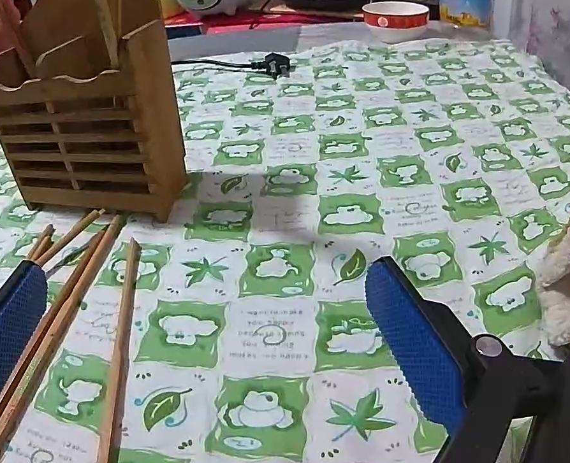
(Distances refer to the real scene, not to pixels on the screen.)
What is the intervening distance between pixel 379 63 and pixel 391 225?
331mm

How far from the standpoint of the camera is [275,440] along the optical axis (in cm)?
16.3

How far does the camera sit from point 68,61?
237 millimetres

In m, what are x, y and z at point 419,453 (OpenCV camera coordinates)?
(0.065, 0.103, 0.151)

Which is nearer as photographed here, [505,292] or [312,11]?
[505,292]

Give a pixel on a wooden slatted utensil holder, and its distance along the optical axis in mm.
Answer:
[85, 132], 242 mm

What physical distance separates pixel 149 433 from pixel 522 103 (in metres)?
0.472

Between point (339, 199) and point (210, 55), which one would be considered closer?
point (339, 199)

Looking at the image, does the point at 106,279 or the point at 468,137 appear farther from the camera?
the point at 468,137

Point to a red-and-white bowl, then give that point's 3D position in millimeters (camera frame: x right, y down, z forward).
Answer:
[395, 18], at (194, -329, 551)

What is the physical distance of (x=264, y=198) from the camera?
29.8 centimetres

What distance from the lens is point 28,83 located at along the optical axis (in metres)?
0.218

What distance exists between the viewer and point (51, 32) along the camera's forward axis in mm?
248

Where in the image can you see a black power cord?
[239,63]

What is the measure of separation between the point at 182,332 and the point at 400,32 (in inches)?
22.38

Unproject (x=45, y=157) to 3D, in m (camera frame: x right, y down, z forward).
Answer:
(-0.184, -0.052, 0.259)

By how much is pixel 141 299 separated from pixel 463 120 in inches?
13.42

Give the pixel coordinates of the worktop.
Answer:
(365, 153)

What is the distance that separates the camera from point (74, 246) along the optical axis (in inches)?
10.25

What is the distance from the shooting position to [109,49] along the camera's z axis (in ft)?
0.648

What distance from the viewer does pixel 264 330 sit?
21.0 centimetres
